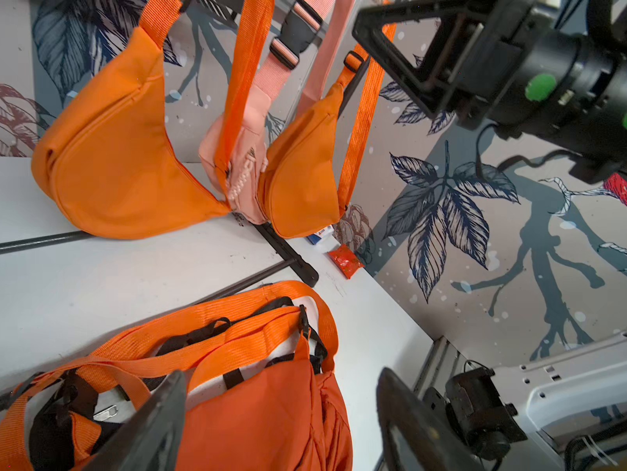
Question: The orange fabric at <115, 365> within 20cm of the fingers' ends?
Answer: No

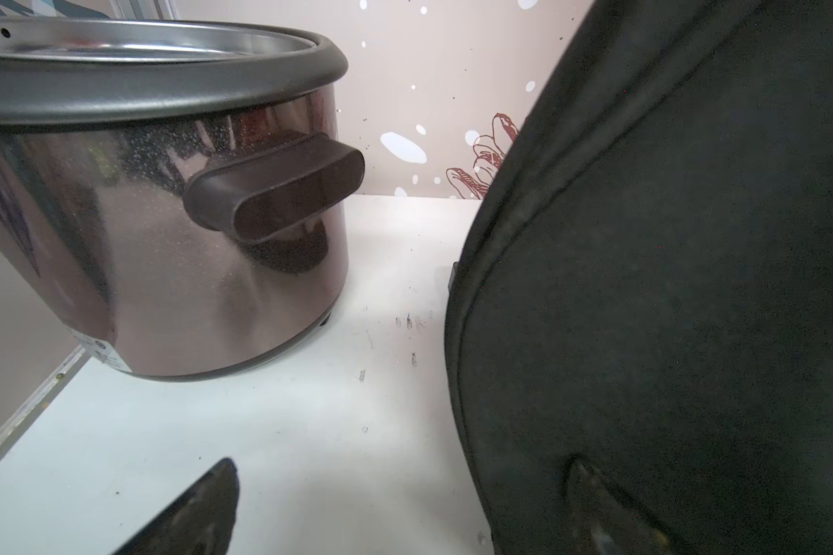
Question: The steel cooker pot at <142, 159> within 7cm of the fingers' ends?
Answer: No

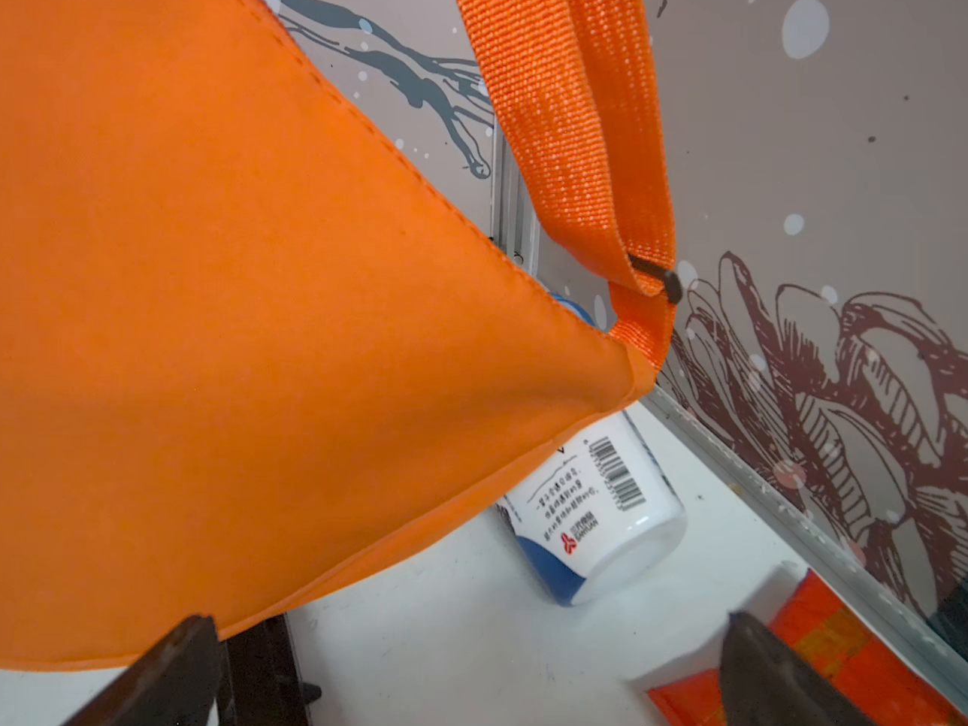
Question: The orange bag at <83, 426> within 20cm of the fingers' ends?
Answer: Yes

